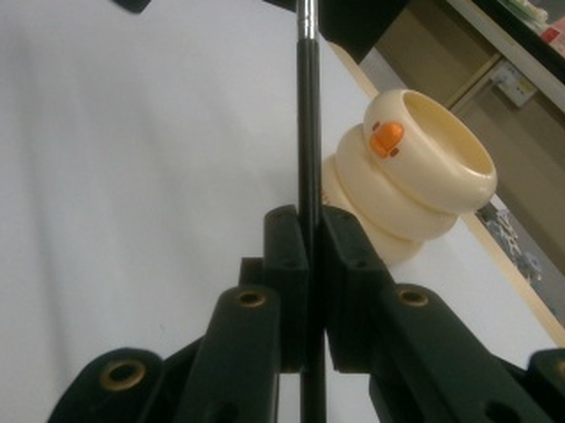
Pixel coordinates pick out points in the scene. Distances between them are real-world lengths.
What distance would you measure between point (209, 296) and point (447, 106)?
1372 millimetres

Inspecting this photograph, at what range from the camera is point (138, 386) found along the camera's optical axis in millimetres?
53

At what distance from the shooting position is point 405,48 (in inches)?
58.00

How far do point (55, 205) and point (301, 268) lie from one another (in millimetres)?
163

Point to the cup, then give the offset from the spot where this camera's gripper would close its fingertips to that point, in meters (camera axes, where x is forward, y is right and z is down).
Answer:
(414, 177), offset (0.116, 0.072, -0.027)

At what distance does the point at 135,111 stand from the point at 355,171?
153mm

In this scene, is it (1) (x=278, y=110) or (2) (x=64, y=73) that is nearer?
(2) (x=64, y=73)

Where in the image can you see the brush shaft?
(306, 113)

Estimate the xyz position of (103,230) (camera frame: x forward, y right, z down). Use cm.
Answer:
(19.3, -9.2, 0.9)

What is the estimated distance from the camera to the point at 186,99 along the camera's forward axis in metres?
0.294

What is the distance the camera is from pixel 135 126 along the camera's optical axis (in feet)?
0.815

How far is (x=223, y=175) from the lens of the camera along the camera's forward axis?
0.264 meters

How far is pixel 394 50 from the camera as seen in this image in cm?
150.1

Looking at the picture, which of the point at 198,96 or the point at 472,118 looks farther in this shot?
the point at 472,118

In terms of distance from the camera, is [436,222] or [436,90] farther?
[436,90]

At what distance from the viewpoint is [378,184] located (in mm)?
244

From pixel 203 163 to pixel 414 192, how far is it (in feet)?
0.452

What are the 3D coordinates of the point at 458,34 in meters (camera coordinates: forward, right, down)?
(1.332, 0.605, -0.612)

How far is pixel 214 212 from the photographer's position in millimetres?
240
